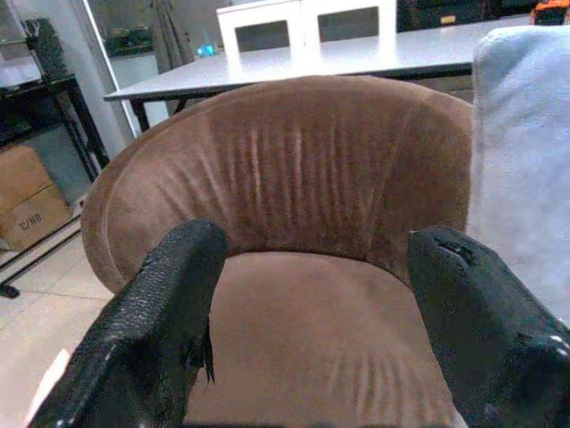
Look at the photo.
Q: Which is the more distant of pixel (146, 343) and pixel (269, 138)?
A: pixel (269, 138)
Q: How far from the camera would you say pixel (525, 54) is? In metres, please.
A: 0.21
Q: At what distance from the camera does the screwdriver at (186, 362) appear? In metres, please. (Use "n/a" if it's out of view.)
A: n/a
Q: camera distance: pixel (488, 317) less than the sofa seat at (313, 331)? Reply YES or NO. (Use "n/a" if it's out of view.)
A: YES
